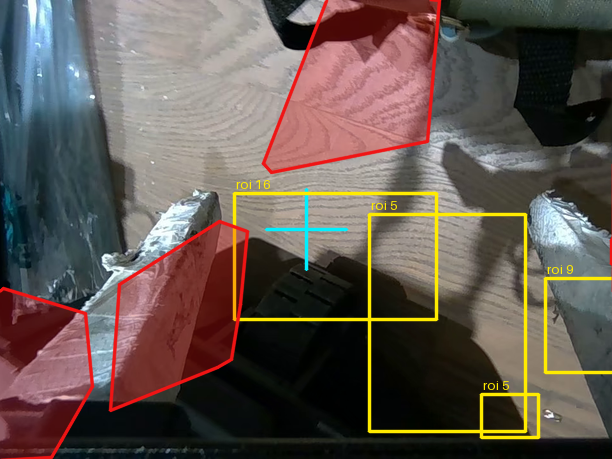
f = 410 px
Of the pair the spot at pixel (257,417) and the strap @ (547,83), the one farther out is the spot at pixel (257,417).
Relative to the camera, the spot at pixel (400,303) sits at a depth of 40.3 cm.
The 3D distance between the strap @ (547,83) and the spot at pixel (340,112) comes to 21.4 cm.
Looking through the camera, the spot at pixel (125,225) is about 58.4 cm away.
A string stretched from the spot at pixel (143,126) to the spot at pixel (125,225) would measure 14.7 cm.
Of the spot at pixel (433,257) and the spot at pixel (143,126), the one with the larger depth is the spot at pixel (143,126).
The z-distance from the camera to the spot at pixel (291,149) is 41.5 cm.
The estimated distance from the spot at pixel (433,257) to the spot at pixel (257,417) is 20.5 cm.
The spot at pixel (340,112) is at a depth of 37.6 cm.
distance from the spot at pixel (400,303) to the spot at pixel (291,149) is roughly 18.7 cm
